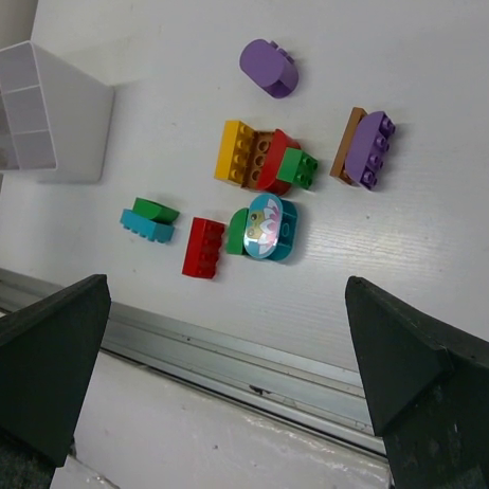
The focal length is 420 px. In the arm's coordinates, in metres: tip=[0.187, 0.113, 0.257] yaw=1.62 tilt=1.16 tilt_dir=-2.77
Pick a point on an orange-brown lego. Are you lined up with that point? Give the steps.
Orange-brown lego: at (358, 113)
Spot straight below the gripper: (406, 300)
Gap right in the picture ≈ -0.021 m
Gap up in the picture ≈ 0.157 m
Picture right, in the arm's axes = (cos(yaw), sin(yaw)) = (cos(1.62), sin(1.62)) = (-0.049, 0.999)
Picture up, in the arm's axes = (-sin(yaw), cos(yaw)) = (-0.999, -0.049)
Move = gap right × picture right + gap up × picture up = -0.021 × (-0.049, 0.999) + 0.157 × (-0.999, -0.049) = (-0.156, -0.029) m
New position = tip + move = (0.187, 0.113) + (-0.156, -0.029) = (0.031, 0.084) m
Distance to move = √((-0.156)² + (-0.029)²) = 0.159 m
Lined up (within 0.02 m)? 0.159 ≥ 0.02, so no
